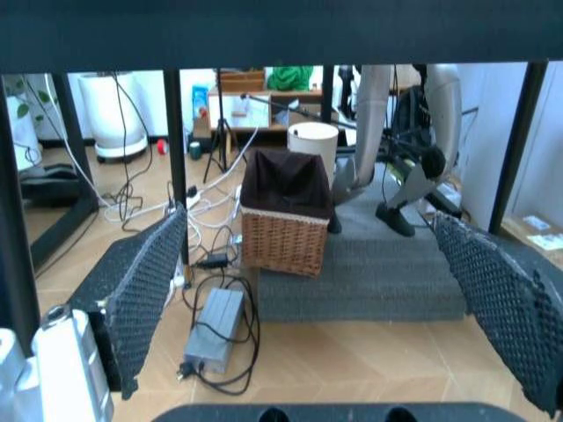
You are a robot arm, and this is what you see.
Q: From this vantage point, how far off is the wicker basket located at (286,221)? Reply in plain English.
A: About 96.6 centimetres.
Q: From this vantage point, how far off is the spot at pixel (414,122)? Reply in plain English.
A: About 220.7 centimetres.
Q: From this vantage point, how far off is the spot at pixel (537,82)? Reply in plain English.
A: About 90.9 centimetres.
